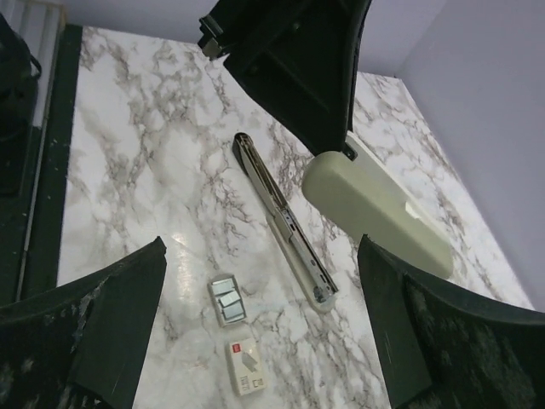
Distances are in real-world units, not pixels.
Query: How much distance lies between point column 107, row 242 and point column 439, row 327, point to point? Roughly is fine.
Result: Looks like 39 centimeters.
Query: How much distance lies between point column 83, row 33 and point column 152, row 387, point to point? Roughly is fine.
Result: Looks like 56 centimeters.
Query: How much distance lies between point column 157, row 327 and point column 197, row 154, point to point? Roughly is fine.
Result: Looks like 25 centimeters.
